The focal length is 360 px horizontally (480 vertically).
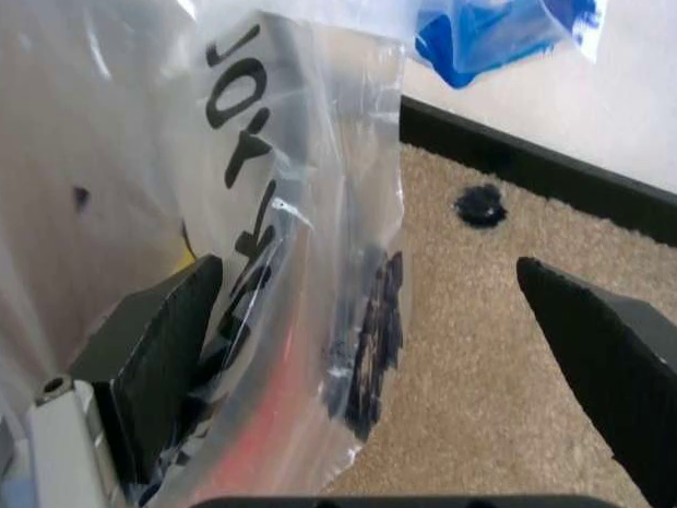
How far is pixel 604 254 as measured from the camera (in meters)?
0.40

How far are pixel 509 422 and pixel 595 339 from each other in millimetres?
287

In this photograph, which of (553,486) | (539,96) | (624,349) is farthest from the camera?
(539,96)

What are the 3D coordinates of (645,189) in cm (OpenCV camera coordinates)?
(32.5, -5.1, 37.9)

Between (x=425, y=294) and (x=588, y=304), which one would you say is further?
(x=425, y=294)

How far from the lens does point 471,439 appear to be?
13.12 inches

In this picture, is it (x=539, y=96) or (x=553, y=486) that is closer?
(x=553, y=486)

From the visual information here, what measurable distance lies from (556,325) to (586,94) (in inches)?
12.86

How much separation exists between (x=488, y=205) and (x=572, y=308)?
35.5 centimetres

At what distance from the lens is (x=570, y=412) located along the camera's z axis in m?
0.34

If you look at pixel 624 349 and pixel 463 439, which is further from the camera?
pixel 463 439

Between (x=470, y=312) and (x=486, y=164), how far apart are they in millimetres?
144

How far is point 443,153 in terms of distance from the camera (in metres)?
0.45

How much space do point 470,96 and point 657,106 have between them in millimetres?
164

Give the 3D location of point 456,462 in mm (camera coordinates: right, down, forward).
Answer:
(109, 144, 326)

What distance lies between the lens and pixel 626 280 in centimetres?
39.1

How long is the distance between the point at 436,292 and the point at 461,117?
15.6 cm

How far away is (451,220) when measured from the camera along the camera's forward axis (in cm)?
42.3

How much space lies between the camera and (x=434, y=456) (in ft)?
1.08

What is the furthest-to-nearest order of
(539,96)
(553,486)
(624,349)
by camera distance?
(539,96)
(553,486)
(624,349)

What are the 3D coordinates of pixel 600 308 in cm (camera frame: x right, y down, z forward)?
(6.4, 1.0, 8.8)

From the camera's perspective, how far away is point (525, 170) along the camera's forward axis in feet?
1.37

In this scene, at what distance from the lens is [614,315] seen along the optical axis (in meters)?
0.08
